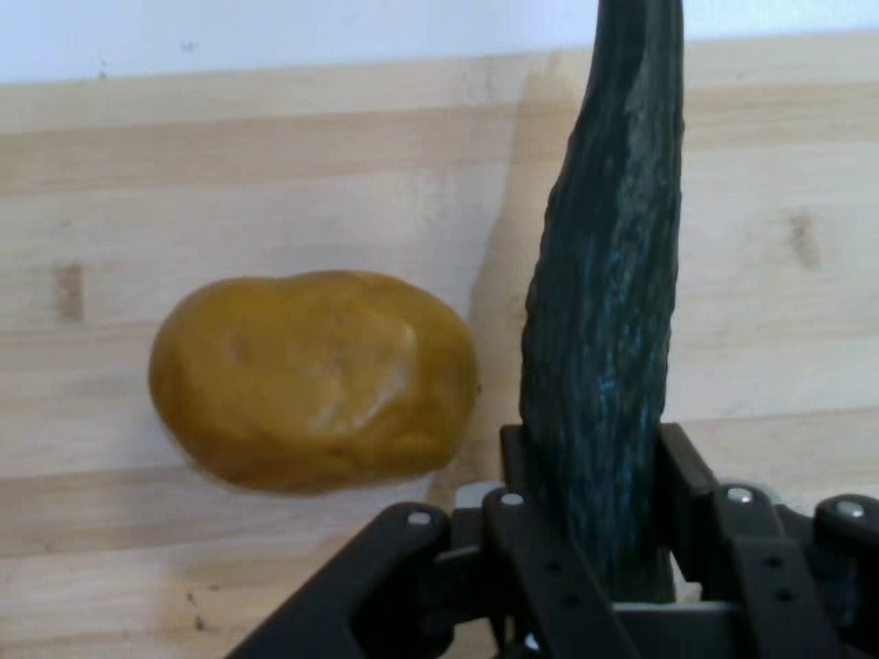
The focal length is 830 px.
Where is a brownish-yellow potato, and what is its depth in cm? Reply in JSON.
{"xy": [334, 378], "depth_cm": 21.4}
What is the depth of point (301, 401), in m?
0.21
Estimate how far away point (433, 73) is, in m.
0.30
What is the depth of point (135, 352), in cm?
27.2
